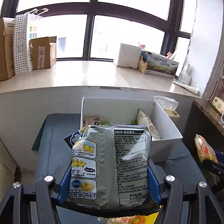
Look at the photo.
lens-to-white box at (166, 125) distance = 388 millimetres
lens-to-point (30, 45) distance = 517 millimetres
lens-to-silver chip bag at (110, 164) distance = 93 millimetres
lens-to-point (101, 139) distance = 107 millimetres
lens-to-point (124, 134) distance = 112 millimetres
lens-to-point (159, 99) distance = 482 millimetres
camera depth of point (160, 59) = 760 millimetres
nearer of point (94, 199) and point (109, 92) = point (94, 199)
